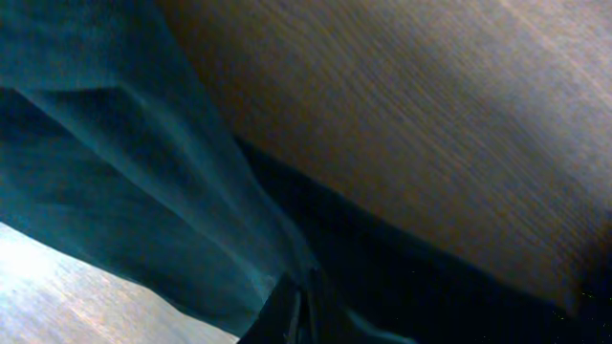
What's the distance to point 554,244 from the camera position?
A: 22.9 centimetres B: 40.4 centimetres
A
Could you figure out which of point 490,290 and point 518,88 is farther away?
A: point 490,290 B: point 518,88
A
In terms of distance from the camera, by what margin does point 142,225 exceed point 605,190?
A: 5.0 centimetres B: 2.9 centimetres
A
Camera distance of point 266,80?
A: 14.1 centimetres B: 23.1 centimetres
B
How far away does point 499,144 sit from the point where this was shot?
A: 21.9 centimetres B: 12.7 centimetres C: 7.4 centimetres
A
